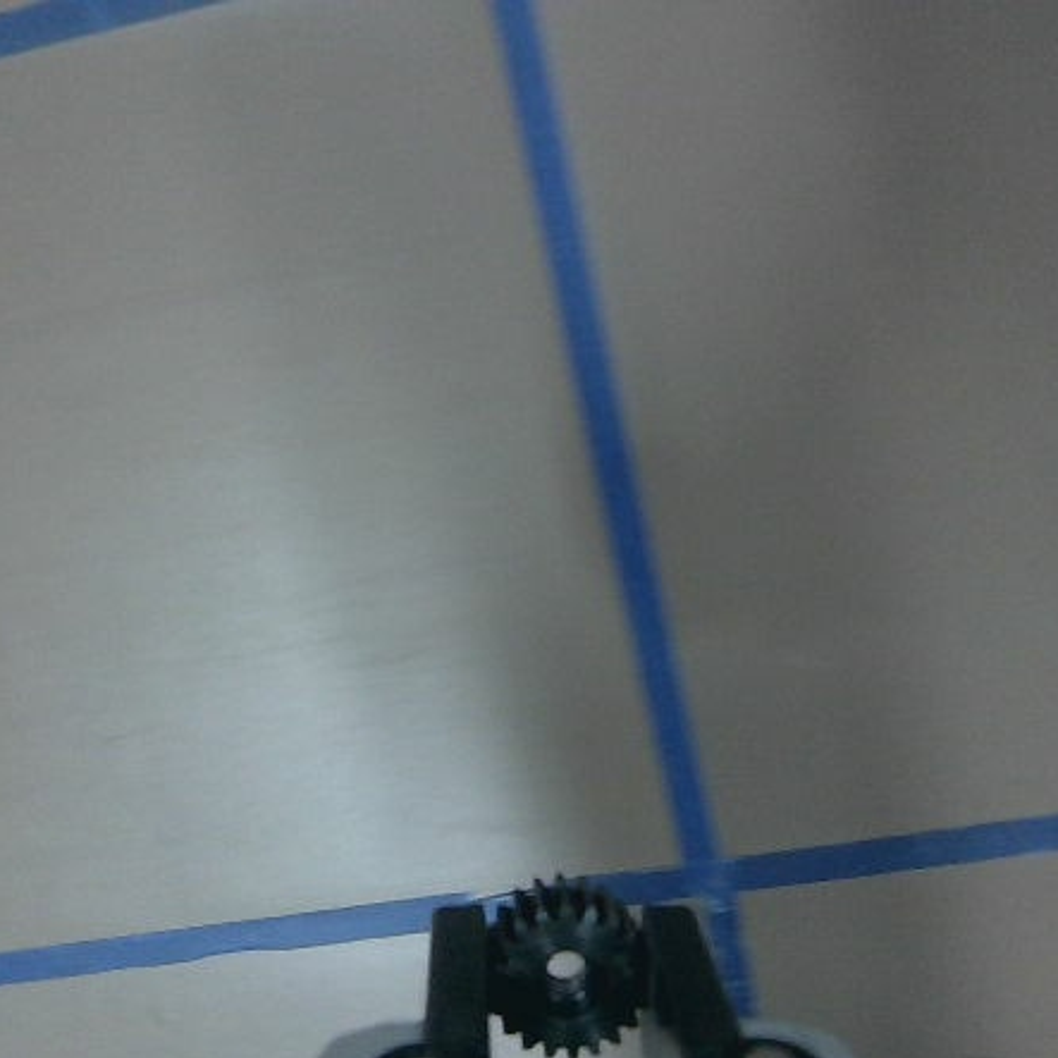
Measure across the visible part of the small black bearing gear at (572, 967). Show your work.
True size ≈ 1.9 cm
Edge pixels: (490, 967), (641, 967)
Size in pixels = 641 - 490 = 151 px
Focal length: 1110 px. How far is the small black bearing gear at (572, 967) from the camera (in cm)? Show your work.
Distance = focal length × true size / size in pixels = 1110 × 1.9 / 151 = 14.0 cm
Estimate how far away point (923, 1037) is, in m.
0.295
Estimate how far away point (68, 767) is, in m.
0.302
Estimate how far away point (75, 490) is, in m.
0.287
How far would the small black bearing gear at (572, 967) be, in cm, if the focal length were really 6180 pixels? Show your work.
Distance = focal length × true size / size in pixels = 6180 × 1.9 / 151 = 77.8 cm
